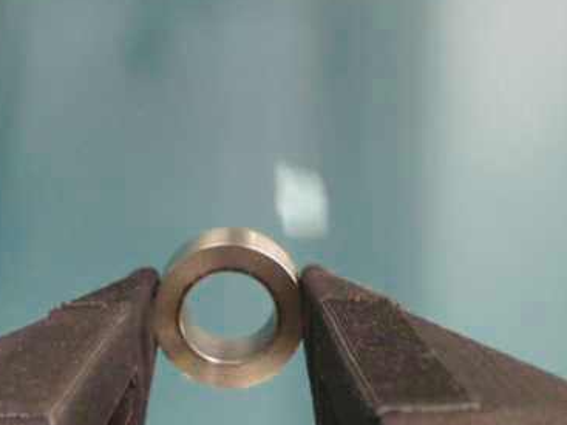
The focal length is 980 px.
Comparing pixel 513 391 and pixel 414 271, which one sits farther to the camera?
pixel 414 271

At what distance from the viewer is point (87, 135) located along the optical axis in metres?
0.201

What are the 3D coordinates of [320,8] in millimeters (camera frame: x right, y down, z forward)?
(8, -44, 215)

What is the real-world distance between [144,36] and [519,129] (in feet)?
0.269

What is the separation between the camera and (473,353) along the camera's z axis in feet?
0.318

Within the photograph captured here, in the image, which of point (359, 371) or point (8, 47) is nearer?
point (359, 371)

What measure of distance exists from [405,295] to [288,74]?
0.053 metres

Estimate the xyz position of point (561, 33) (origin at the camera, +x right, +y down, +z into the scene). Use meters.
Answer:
(0.061, -0.039, 0.220)

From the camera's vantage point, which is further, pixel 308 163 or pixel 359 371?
pixel 308 163

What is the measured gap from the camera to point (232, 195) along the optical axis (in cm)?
20.0

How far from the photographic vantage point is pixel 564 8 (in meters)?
0.222

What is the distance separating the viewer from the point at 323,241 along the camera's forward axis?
0.199 meters

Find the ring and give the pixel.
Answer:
(229, 305)

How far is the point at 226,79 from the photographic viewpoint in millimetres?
207

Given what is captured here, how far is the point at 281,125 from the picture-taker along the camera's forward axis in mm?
206

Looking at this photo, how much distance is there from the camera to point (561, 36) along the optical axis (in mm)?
219
